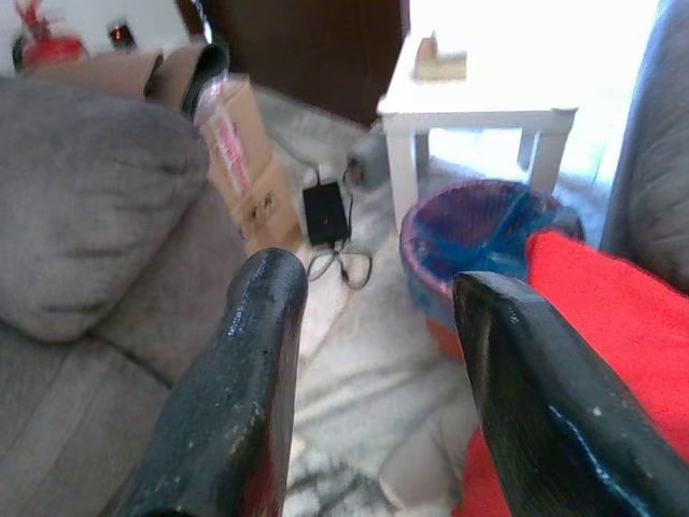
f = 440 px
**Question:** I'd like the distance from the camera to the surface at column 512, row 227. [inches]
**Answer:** 30.1 inches.

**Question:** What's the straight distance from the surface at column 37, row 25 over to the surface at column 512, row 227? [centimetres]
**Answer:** 131.5 centimetres.

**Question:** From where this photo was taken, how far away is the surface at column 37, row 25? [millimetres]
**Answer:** 1155 millimetres.

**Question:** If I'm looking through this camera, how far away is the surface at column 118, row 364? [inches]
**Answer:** 20.0 inches.

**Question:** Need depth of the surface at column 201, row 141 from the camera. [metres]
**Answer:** 0.513 metres.

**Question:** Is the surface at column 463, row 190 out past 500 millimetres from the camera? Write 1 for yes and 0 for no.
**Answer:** 1

